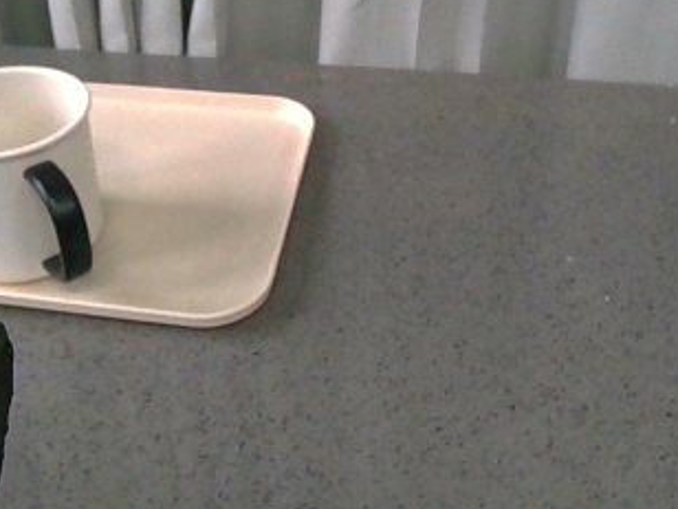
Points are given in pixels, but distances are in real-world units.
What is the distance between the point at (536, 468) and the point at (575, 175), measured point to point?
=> 242 millimeters.
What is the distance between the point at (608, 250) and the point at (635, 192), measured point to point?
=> 68 millimeters.
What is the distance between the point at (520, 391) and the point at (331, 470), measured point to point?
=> 100 millimeters.
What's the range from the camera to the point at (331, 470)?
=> 387 millimeters.
